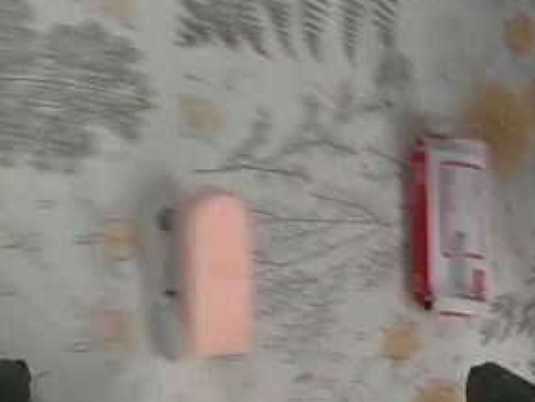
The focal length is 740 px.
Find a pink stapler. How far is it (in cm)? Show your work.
Position in the image: (208, 281)
Opposite edges: (201, 189), (214, 354)
Apparent size = sqrt((214 - 201)**2 + (354 - 189)**2) = 166 px
Physical size ~ 5.9 cm
Distance from the camera = focal length * physical size / apparent size = 740 * 5.9 / 166 = 26.3 cm
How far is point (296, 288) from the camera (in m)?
0.313
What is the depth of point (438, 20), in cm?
35.3
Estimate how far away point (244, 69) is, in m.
0.309
